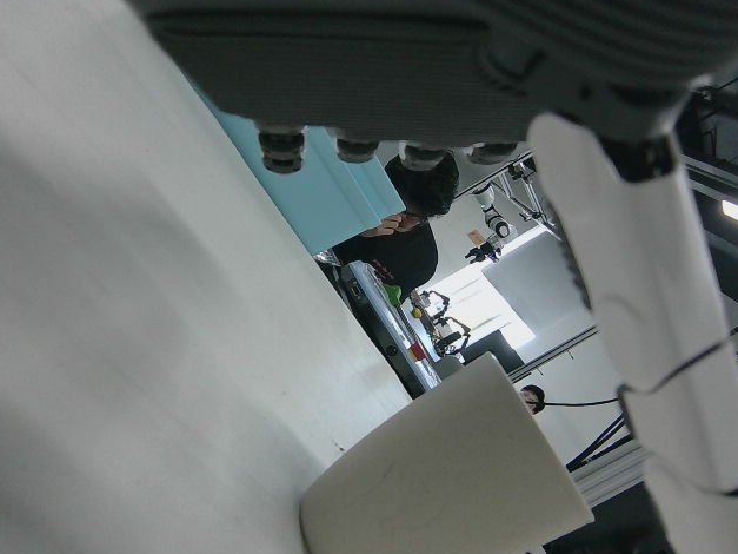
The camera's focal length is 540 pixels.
- Who is nearer to the camera, the point at <446, 422> or the point at <74, 391>?
= point at <74, 391>
- Who is nearer to the camera, the point at <323, 124> or the point at <215, 396>?
= point at <323, 124>
- Who is nearer to the camera, the point at <239, 494> or the point at <54, 51>?
= point at <239, 494>
- how far is the point at <98, 43> from the point at <323, 124> in real life
Measure in inches. Digits only.
= 12.2
